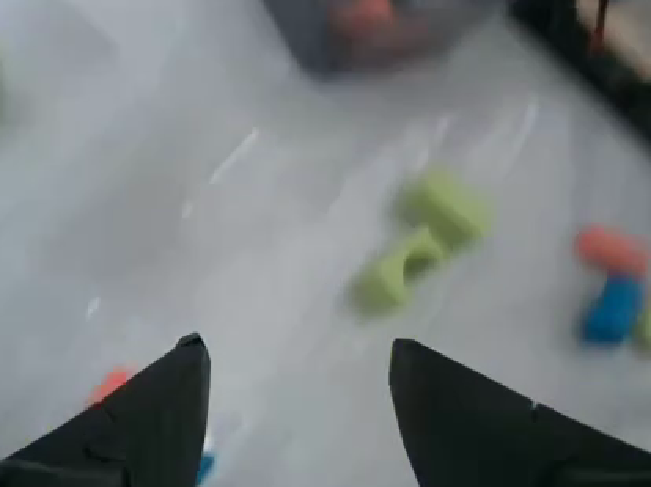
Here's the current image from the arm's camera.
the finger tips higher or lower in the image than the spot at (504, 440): Higher.
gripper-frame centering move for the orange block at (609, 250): Right by 29.7 cm and down by 7.9 cm.
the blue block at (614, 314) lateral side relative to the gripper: Right.
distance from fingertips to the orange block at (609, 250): 44.8 cm.
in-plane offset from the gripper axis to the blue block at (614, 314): Right by 27.5 cm and down by 11.6 cm.
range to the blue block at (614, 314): 40.3 cm.
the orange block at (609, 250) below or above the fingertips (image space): Above.
